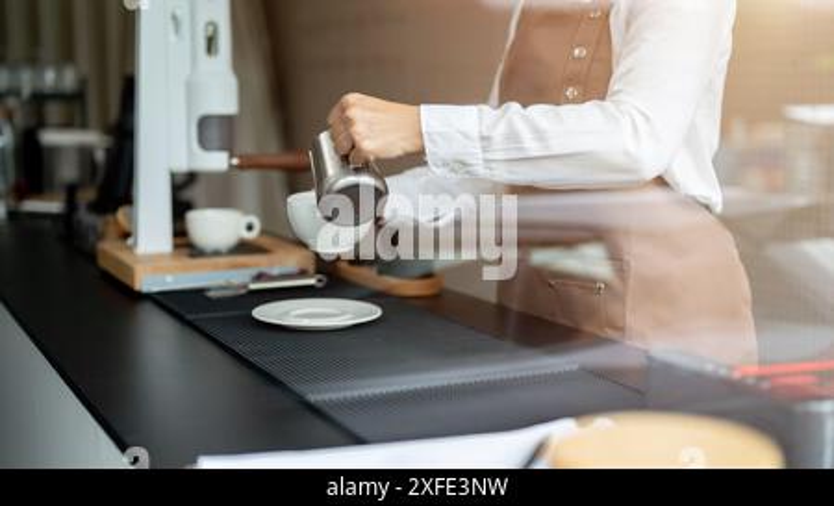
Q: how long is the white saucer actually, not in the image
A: Roughly 0.15 metres at its longest.
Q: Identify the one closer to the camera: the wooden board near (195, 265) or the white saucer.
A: I'd say the white saucer.
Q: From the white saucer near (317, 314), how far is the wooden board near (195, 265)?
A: Roughly 0.34 metres in a straight line.
